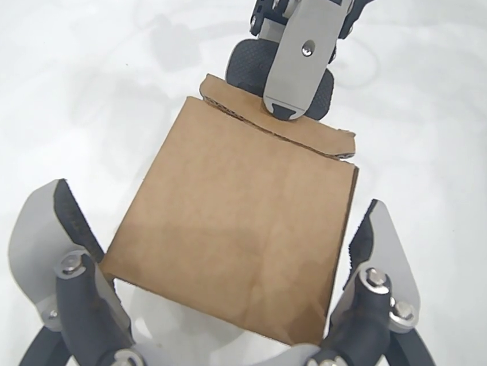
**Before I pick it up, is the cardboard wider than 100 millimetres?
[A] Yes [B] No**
[B]

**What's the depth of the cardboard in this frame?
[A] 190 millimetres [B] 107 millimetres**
[B]

